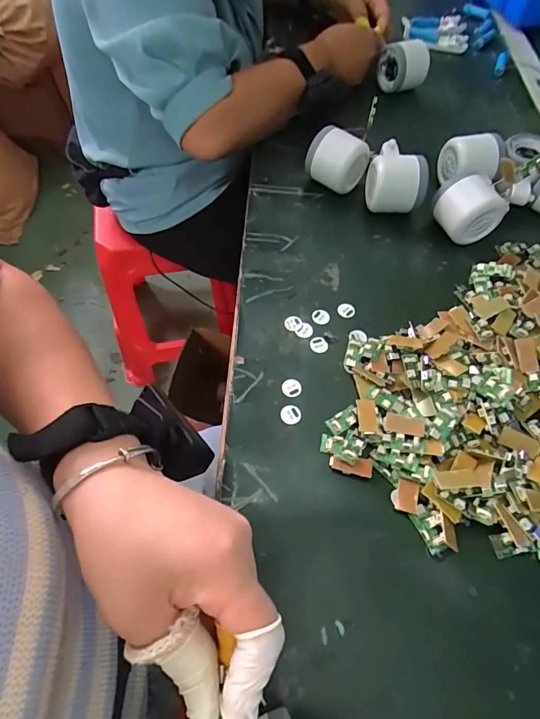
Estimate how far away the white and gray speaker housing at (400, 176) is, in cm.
47.4
